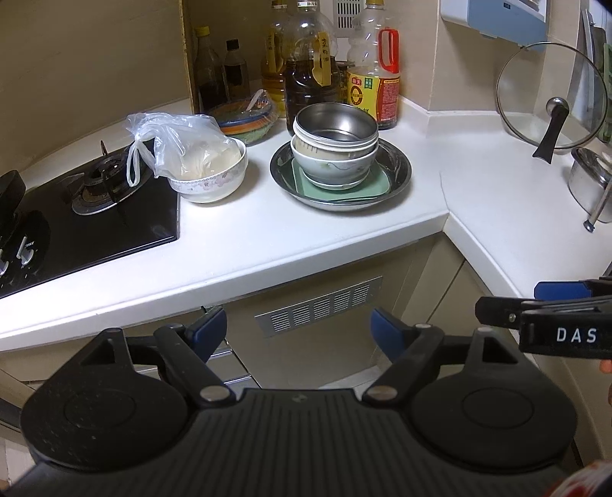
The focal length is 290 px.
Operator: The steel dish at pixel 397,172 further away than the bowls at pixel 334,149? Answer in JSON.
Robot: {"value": true}
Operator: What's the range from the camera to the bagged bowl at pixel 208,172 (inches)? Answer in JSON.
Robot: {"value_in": 14.3}
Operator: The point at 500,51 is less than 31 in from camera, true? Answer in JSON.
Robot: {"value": true}
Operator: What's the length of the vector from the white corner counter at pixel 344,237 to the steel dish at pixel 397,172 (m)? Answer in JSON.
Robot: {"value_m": 0.142}
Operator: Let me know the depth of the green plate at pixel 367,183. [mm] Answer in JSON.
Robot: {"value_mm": 401}
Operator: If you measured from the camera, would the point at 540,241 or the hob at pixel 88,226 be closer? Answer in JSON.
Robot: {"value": "point at 540,241"}
